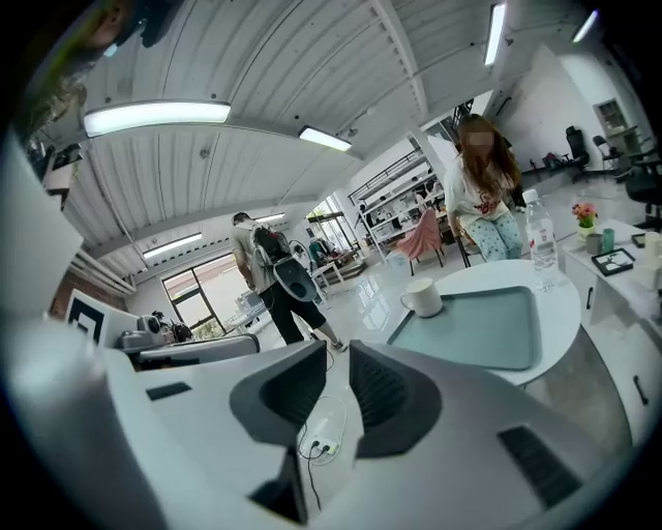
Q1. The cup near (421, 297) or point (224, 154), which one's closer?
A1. cup near (421, 297)

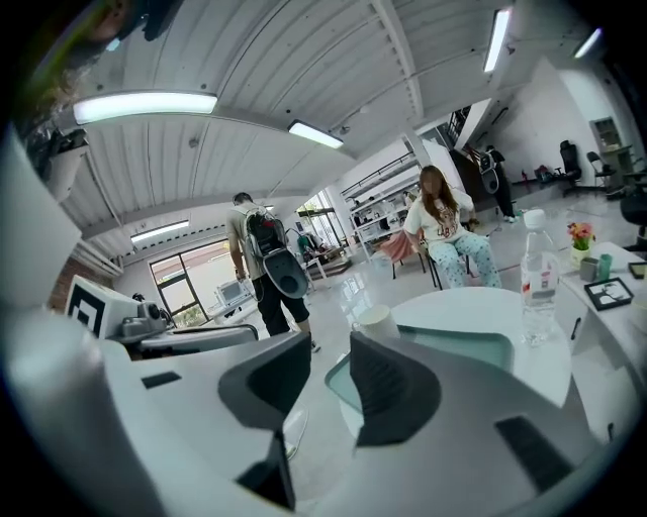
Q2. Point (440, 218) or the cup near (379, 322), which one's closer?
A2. cup near (379, 322)

